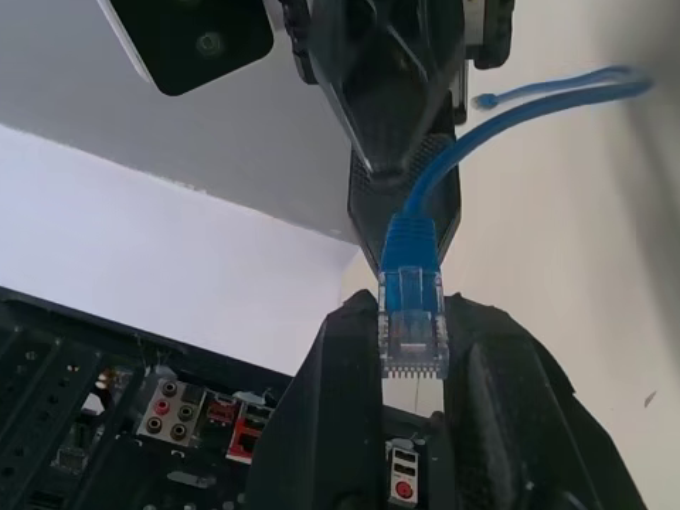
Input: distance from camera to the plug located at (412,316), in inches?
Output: 3.4 inches
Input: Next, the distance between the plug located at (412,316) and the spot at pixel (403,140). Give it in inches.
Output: 1.1 inches
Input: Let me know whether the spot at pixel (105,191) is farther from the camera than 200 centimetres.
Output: no
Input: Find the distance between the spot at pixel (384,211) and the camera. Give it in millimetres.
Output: 113 millimetres
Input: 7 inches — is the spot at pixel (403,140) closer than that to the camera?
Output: yes
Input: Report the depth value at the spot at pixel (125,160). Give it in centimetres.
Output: 85.1 centimetres
